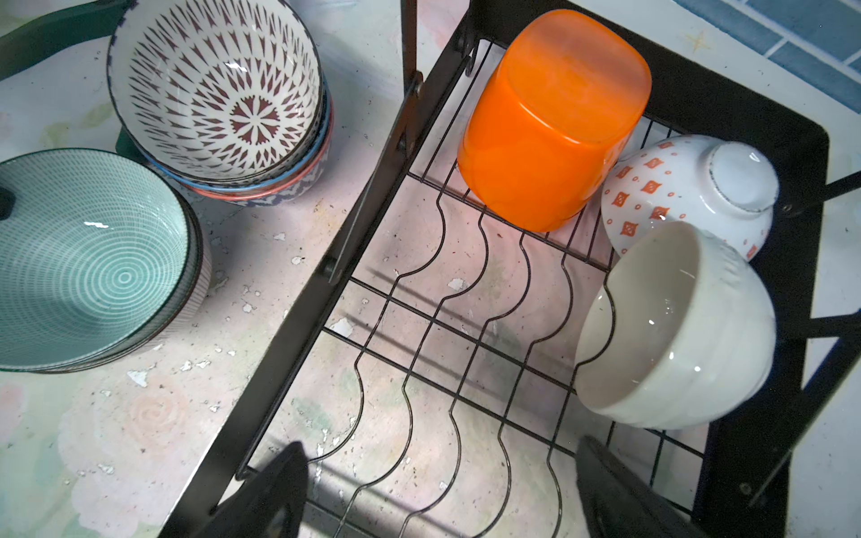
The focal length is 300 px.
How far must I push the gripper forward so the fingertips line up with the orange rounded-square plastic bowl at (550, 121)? Approximately 12.4 cm.
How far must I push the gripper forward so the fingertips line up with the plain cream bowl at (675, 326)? Approximately 5.1 cm.
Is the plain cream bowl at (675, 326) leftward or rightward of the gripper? Right.
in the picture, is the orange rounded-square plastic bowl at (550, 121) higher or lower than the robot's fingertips Higher.
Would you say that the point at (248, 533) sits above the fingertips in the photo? No.
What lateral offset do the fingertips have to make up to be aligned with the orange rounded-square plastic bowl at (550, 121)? Right 6.4 cm.
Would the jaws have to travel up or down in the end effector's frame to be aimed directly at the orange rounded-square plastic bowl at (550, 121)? Up.
